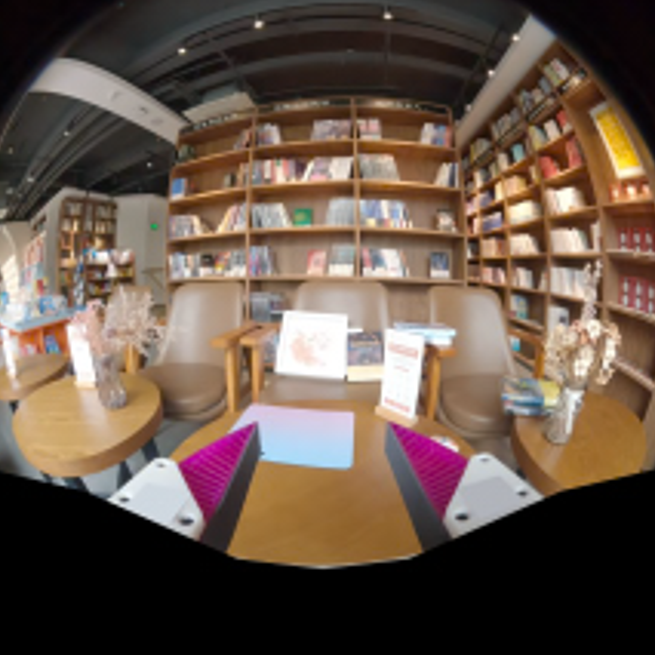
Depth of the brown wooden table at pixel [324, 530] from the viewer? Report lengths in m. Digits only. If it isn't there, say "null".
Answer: 0.29
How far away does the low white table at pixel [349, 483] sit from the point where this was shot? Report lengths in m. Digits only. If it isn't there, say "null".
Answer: null
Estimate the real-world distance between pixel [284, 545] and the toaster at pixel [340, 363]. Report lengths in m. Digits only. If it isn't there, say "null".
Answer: null
